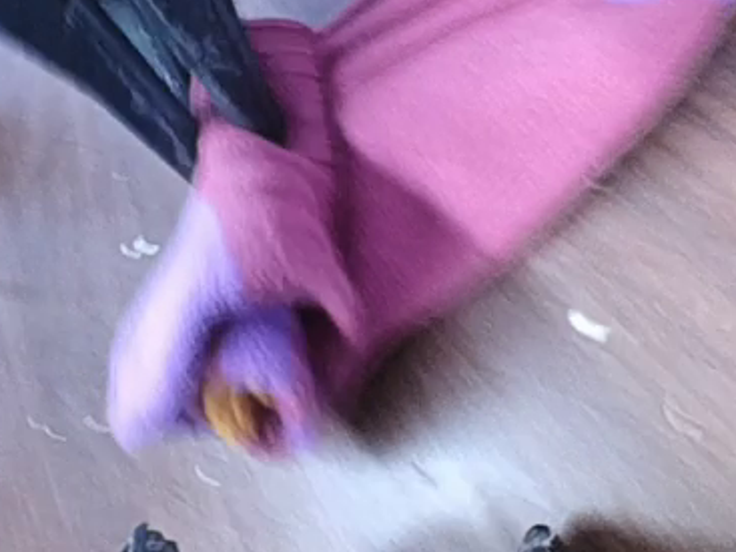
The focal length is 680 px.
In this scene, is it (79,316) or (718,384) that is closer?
(718,384)

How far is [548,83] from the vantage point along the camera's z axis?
0.109 metres

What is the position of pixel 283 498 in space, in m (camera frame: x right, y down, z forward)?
(-0.017, 0.045, 0.132)

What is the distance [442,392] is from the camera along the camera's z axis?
4.68 inches

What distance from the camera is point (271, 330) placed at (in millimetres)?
100

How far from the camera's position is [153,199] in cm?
18.5

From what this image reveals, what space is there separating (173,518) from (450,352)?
7.9 cm

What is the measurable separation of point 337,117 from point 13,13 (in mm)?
67

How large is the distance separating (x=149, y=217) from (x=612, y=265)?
12.7 centimetres

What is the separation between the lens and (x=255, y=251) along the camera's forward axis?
98mm

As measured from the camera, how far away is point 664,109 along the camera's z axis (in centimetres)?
10.7

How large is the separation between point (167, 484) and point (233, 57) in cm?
9.9

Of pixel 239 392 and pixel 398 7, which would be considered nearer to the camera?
pixel 239 392

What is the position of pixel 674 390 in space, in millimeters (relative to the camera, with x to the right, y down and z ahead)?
(47, 18, 96)

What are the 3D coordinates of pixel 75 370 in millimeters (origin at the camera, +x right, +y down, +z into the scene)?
(-85, 29, 186)

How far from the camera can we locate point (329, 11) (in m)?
0.163

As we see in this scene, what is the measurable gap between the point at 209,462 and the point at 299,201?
6.8cm

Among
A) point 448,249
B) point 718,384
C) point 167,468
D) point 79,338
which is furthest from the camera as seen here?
point 79,338

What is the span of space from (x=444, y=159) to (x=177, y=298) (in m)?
0.052

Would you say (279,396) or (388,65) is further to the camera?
(388,65)

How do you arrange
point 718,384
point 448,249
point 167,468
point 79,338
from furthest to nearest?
point 79,338
point 167,468
point 448,249
point 718,384

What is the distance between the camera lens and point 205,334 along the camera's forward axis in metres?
0.097

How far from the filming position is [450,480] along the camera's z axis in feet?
0.373
